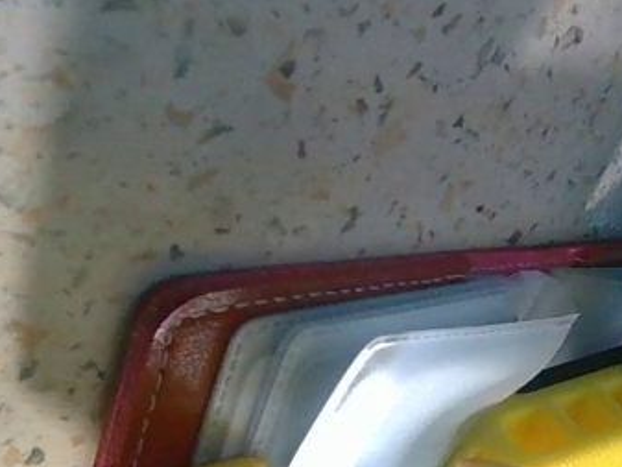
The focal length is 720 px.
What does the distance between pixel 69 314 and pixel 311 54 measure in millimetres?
35

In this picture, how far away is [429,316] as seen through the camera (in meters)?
0.104

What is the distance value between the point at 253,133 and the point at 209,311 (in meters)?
0.020

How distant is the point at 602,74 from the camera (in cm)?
11.6

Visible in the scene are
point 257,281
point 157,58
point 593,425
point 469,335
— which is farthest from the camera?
point 593,425

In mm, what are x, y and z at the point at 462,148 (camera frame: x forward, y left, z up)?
(100, -21, 12)

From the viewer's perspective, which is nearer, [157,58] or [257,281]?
[157,58]

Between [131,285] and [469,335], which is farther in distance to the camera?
[469,335]

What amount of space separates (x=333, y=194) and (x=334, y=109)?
12mm

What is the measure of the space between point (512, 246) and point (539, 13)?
45 millimetres

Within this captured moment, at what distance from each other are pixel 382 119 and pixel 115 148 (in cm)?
3.4

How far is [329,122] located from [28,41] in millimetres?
34

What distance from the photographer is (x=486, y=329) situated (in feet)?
0.376

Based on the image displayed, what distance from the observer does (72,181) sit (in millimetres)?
62

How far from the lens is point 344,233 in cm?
9.1

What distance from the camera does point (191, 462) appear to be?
0.287 ft

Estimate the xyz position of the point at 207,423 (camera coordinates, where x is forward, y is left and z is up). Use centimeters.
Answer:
(8.5, 1.2, -2.2)

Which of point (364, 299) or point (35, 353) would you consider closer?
point (35, 353)

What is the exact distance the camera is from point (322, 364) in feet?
0.300

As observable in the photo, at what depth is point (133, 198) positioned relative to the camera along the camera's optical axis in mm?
68

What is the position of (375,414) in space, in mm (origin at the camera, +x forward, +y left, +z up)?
(108, -10, -27)

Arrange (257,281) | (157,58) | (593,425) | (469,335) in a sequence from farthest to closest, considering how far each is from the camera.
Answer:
(593,425)
(469,335)
(257,281)
(157,58)

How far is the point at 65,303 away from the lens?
6.9cm
